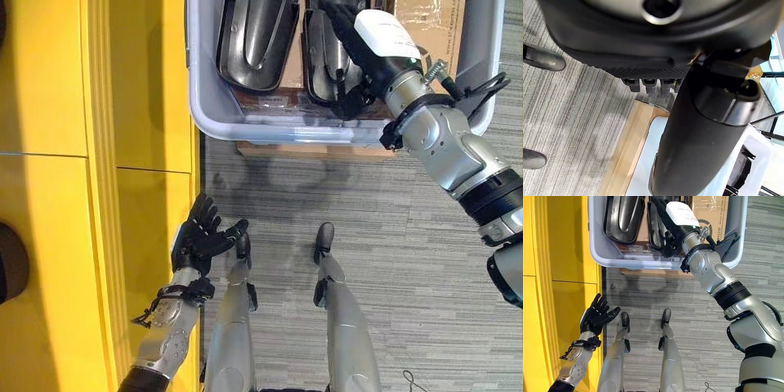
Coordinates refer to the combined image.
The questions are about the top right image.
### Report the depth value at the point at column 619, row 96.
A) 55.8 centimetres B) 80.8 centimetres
A

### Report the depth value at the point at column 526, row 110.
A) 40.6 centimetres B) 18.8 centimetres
A

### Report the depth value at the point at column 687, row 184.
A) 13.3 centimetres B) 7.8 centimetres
B

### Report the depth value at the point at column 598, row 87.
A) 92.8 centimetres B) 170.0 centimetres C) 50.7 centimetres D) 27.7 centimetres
C

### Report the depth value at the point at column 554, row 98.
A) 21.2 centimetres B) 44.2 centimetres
B

